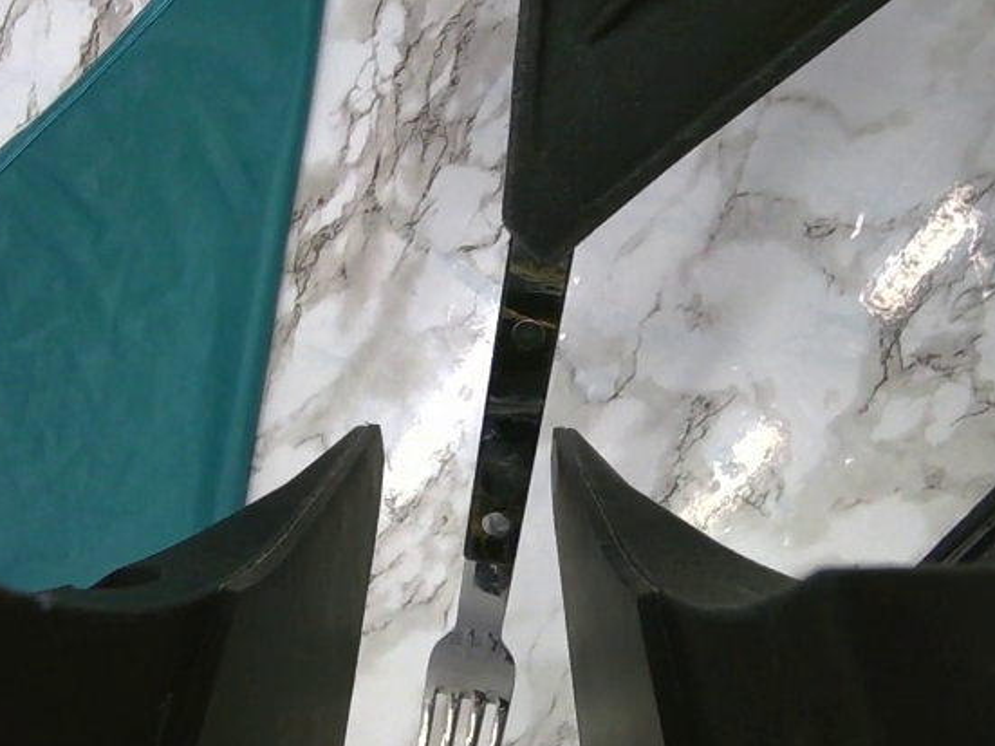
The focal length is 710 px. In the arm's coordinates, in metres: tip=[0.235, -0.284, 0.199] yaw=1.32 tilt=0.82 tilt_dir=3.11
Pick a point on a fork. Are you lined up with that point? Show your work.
Fork: pixel (495, 508)
Going straight down, the gripper lands at: (572, 364)
Gap right in the image ≈ 0.005 m (measured in the arm's xy plane; from this camera angle, the point appears left of the landing spot)
Gap up in the image ≈ -0.015 m
Image right, in the arm's axes = (cos(yaw), sin(yaw)) = (cos(1.32), sin(1.32)) = (0.248, 0.969)
Image up, in the arm's axes = (-sin(yaw), cos(yaw)) = (-0.969, 0.248)
Move = gap right × image right + gap up × image up = 0.005 × (0.248, 0.969) + (-0.015) × (-0.969, 0.248) = (0.016, 0.001) m
New position = tip + move = (0.235, -0.284) + (0.016, 0.001) = (0.251, -0.283) m
Length of the move = √(0.016² + 0.001²) = 0.016 m
Lined up (within 0.02 m)? 0.016 < 0.02, so yes
